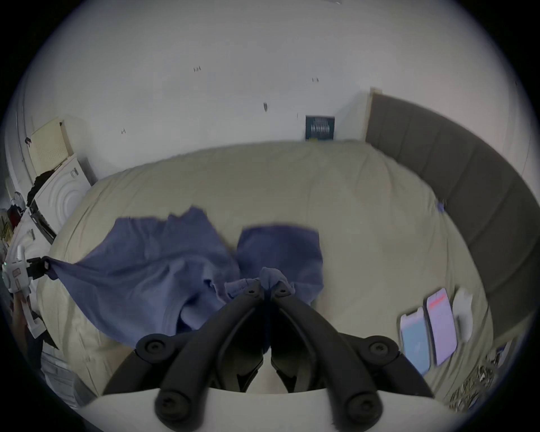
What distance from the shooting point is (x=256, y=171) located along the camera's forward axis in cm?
53.0

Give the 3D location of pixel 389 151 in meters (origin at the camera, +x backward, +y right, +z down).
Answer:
(-0.561, 0.548, -0.296)

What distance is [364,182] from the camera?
1.452ft

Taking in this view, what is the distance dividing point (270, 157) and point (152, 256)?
53.1cm

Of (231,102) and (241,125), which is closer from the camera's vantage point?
(231,102)

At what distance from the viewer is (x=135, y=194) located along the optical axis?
50.5 cm

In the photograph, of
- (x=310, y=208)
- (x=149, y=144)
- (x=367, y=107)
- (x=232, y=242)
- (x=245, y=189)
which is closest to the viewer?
(x=232, y=242)

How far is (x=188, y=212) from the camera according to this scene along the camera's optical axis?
39.5 cm

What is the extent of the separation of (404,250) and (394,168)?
15.06 inches

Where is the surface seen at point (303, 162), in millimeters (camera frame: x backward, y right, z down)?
(-557, 122, -195)

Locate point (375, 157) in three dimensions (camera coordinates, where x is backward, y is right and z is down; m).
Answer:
(-0.563, 0.455, -0.253)

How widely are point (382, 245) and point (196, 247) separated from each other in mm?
399

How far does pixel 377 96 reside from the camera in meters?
0.557

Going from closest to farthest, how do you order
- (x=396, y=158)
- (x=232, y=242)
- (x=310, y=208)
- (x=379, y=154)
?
(x=232, y=242) < (x=310, y=208) < (x=396, y=158) < (x=379, y=154)

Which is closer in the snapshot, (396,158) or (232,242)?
(232,242)

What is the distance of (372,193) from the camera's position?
40.6 centimetres

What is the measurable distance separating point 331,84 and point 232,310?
1.018m

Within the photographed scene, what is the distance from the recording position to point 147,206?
439mm

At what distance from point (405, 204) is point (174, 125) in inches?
46.15

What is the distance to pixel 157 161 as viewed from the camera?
74.3 cm

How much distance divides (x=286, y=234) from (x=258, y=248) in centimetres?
6.1

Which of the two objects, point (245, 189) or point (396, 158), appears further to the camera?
point (396, 158)

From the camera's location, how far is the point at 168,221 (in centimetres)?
37.2
